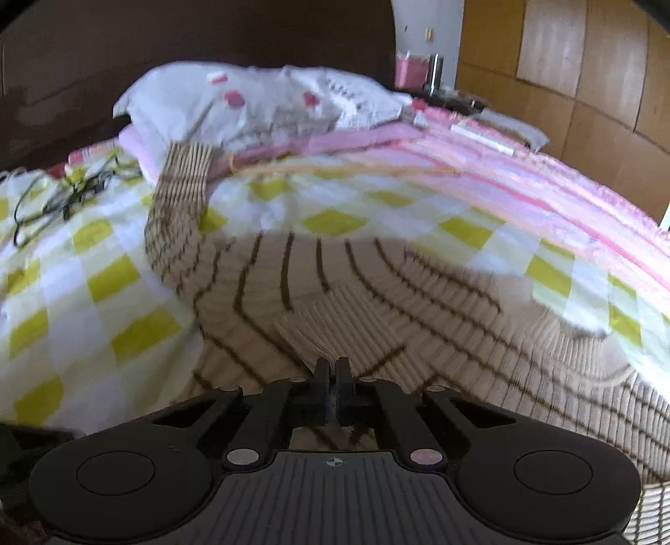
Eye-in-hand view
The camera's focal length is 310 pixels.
What's the depth to the pillow at x=260, y=101? In cm, please. Answer: 42.7
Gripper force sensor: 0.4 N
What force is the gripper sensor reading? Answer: The gripper force sensor reads 0.4 N.
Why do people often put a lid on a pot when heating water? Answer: A lid keeps the heat in, so the water boils sooner.
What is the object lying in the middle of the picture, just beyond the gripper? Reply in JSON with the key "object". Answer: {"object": "sweater"}
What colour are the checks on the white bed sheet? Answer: The checks are yellow-green.
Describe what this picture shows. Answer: A black gripper is held over a beige sweater with dark stripes, which is spread out on a bed with a checked sheet, pillows and pink striped bedding.
